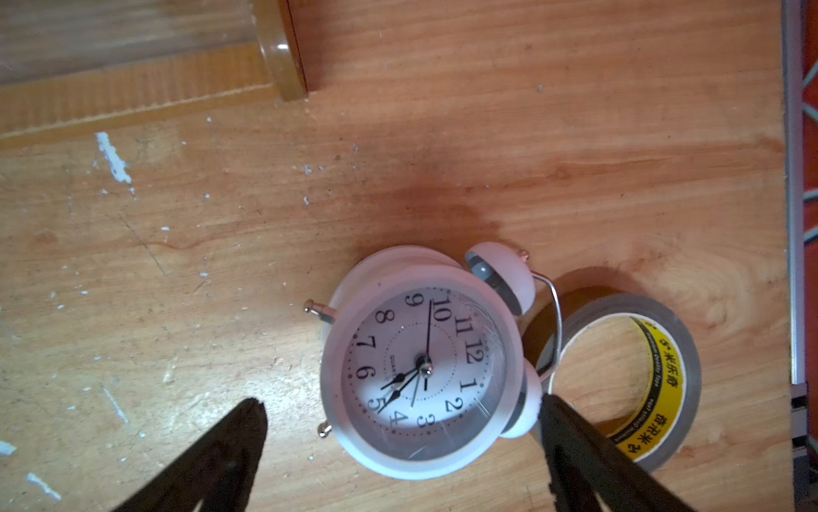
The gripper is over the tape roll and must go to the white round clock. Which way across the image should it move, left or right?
Left.
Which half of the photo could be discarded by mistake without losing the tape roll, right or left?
Left.
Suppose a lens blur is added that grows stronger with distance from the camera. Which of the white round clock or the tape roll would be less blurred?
The white round clock.
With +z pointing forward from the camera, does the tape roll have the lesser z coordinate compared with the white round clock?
No.
